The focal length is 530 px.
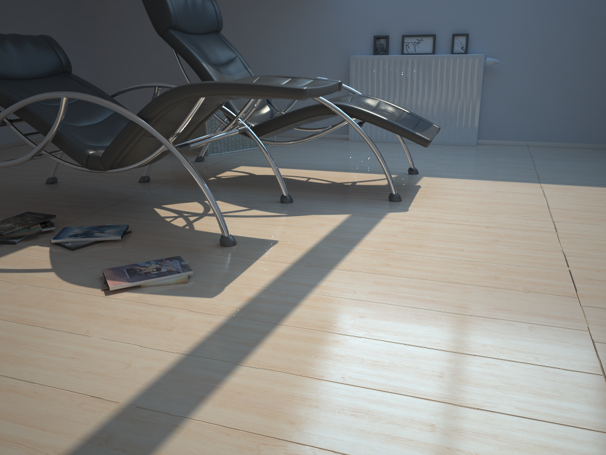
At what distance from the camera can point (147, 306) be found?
1844mm

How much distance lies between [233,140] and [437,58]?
196 cm

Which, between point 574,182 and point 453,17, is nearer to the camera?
point 574,182

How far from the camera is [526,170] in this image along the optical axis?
387 cm

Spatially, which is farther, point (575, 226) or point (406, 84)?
point (406, 84)

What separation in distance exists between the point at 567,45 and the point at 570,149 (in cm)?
87

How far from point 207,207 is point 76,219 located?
69 centimetres

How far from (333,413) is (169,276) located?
3.22ft

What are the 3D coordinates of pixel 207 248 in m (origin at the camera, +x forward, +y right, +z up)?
(2.39, -0.43, -0.10)

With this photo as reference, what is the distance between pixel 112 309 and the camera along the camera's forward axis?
183 cm

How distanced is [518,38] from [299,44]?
200 centimetres

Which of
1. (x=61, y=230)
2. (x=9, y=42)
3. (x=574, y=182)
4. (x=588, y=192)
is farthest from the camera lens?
(x=574, y=182)

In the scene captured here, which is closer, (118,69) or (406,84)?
(406,84)

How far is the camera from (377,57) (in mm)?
4931

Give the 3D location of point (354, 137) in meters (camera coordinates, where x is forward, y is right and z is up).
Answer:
(5.23, 0.50, 0.87)

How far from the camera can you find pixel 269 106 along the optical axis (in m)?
3.86

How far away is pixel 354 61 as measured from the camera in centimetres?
501

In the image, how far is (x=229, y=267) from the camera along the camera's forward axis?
7.14ft

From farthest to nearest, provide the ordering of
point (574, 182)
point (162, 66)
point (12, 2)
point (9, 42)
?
point (162, 66) → point (12, 2) → point (574, 182) → point (9, 42)

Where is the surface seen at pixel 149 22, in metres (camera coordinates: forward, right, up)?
(5.70, -1.63, 2.19)

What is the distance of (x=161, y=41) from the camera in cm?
572

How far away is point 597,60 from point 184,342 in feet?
14.4

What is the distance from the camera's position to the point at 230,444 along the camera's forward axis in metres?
1.19
